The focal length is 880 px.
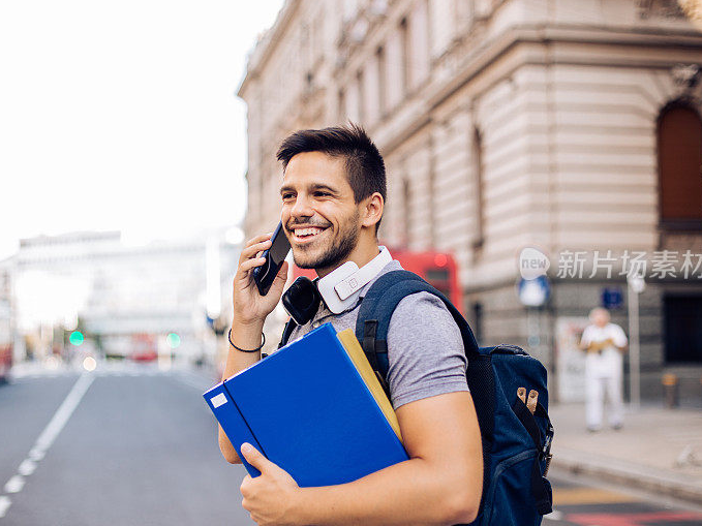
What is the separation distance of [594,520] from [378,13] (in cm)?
2317

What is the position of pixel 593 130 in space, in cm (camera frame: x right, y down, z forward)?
(512, -279, 1862)

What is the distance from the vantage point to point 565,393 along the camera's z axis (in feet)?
60.1

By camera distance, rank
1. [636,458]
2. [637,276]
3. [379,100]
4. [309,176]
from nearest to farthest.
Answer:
[309,176] < [636,458] < [637,276] < [379,100]

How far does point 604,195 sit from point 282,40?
107 feet

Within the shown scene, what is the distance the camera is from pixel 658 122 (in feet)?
61.5

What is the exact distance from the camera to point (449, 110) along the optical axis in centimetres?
2281

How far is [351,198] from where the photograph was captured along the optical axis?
208 cm

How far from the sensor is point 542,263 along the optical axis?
1635cm

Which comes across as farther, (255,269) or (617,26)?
(617,26)

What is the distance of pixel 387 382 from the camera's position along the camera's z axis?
1.81 metres

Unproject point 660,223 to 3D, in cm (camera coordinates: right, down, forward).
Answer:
(644, -82, 1842)

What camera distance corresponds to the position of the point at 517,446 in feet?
6.34

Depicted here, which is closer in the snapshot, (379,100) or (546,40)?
(546,40)

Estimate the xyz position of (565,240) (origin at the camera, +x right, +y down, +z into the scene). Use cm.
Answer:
(443, -47, 1827)

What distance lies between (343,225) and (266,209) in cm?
4598

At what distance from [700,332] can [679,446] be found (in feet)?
28.0

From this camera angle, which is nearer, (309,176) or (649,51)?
(309,176)

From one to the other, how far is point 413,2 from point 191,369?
4954 cm

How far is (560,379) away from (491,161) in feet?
17.1

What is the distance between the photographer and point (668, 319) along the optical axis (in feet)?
62.0

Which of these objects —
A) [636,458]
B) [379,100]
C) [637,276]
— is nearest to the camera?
[636,458]

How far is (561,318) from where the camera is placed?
1839 cm
